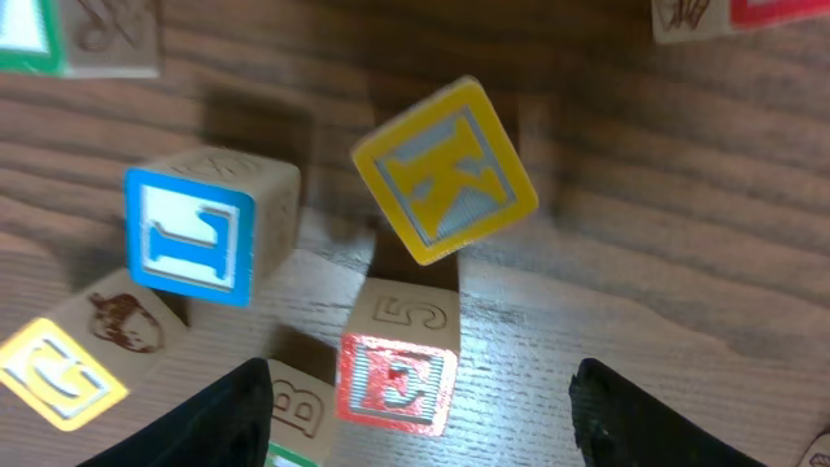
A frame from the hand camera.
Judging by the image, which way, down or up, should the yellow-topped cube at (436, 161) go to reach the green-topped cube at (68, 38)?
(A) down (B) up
B
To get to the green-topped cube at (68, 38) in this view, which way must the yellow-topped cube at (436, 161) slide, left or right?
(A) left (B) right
A
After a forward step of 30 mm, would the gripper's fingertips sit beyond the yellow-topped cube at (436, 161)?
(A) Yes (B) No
A
